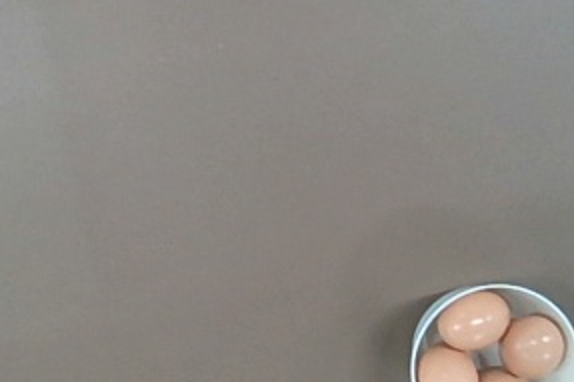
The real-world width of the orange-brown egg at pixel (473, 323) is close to 51 millimetres.
